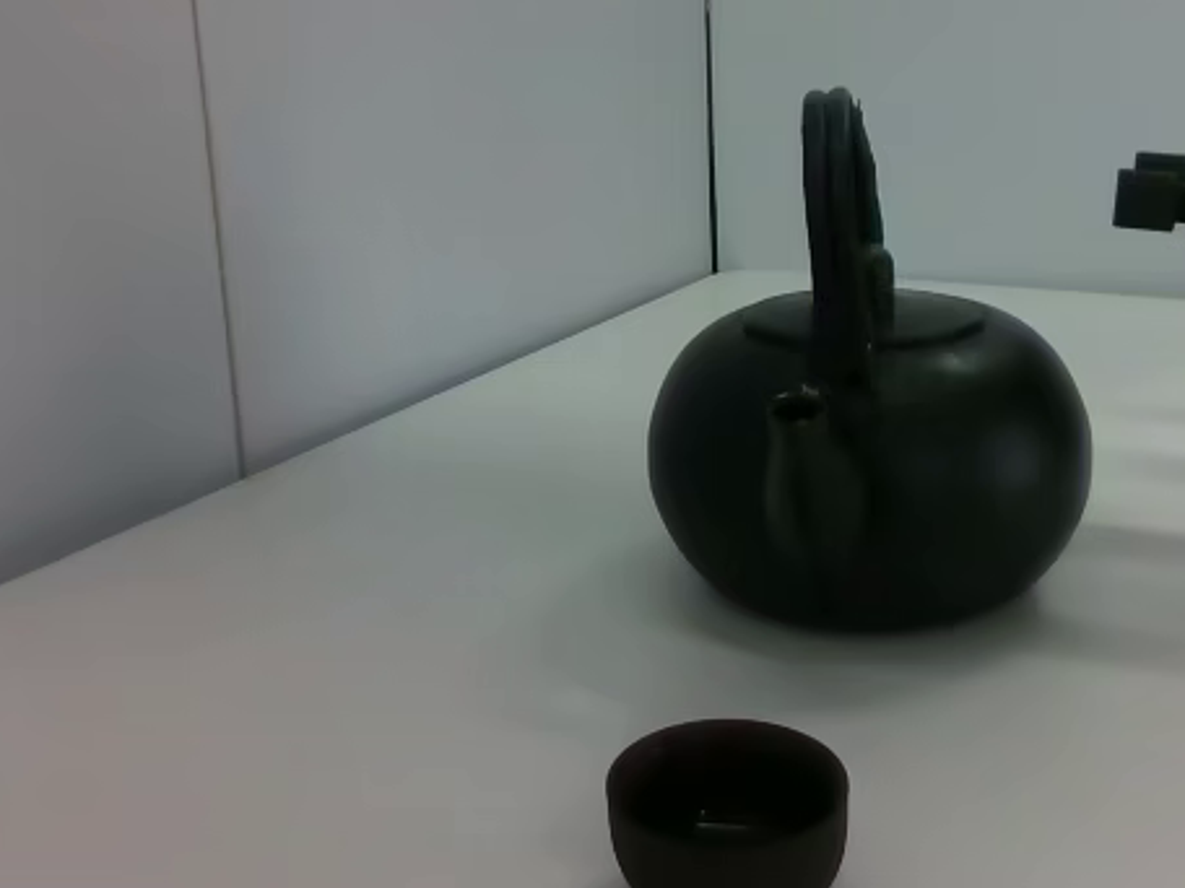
Sorting detections by x ascending, would the handle at (843,201) come before or after an object sitting exactly at the image centre?
After.

To hide the teapot at (871,447), which half of the photo should you cover, the right or left?
Right.

Which border of the image, left or right, is farther from the teapot at (871,447)?
Left.

